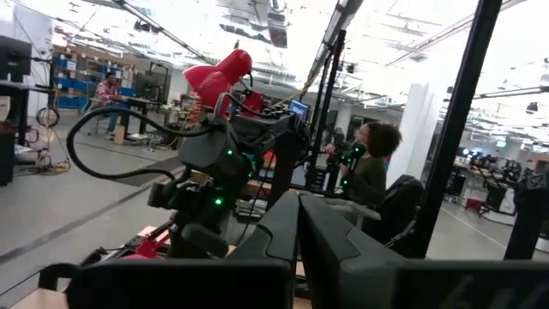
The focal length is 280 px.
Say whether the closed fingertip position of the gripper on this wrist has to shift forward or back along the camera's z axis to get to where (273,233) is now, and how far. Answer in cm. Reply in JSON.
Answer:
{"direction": "back", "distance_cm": 4.0}

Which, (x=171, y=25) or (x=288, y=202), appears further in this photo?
(x=171, y=25)

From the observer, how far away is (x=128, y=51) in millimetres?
5070

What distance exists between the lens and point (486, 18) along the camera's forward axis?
579 mm

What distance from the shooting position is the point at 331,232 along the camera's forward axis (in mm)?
71

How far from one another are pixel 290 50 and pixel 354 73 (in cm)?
122.7

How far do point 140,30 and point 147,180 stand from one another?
2940mm

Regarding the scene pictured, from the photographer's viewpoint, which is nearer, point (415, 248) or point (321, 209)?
point (321, 209)

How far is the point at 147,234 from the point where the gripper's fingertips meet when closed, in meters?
0.665

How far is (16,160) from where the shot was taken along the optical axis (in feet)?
10.940

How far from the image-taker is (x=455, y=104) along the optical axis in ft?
1.996

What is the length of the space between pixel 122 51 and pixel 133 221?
3.755 m

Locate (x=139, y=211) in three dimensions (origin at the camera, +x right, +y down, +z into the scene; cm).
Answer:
(-144.6, 57.9, 292.0)

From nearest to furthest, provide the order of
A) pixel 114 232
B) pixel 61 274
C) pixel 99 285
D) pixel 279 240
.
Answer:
pixel 99 285, pixel 279 240, pixel 61 274, pixel 114 232

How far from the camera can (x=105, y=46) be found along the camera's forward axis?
16.248 ft

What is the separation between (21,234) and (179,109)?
3.589 metres

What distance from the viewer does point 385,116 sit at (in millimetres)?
5031

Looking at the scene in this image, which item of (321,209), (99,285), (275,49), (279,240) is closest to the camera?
(99,285)

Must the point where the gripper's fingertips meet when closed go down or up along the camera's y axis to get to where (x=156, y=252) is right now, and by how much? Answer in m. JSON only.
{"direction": "down", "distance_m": 0.220}

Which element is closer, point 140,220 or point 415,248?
point 415,248

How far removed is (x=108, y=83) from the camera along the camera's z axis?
5040 mm

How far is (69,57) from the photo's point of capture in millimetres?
4781

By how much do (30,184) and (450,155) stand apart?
12.868 feet

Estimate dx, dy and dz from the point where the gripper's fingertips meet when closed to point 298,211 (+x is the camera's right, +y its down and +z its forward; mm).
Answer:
(-3, -2, -24)

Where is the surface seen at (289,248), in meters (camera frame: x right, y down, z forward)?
(0.003, 0.021, 0.062)

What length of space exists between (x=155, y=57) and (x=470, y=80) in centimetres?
555.0

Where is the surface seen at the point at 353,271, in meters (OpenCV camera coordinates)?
(0.015, 0.022, 0.054)
